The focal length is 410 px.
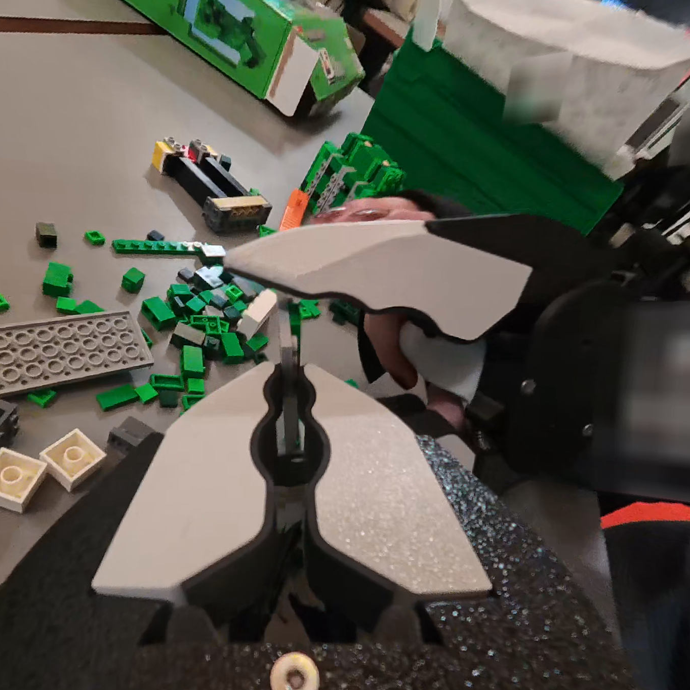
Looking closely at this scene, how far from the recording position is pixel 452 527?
0.073m

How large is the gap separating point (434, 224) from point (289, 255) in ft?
0.136

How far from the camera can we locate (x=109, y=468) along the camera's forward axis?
151 mm

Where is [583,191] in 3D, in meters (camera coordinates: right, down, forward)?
(0.251, -0.160, 0.506)

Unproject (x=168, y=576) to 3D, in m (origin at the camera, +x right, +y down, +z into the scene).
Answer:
(-0.028, 0.037, 0.057)

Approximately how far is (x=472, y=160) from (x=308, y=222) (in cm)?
24.0

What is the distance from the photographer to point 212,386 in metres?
0.207

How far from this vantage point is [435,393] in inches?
6.90

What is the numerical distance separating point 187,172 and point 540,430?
28.0 cm

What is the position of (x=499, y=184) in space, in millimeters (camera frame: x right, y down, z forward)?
(171, -177, 522)

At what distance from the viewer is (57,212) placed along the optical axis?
0.225 metres

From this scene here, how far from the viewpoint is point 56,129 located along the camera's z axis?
0.272 m

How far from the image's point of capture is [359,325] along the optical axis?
0.231m

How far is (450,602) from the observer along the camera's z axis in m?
0.060

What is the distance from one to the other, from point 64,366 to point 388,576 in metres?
0.165

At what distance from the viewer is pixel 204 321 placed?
8.73 inches
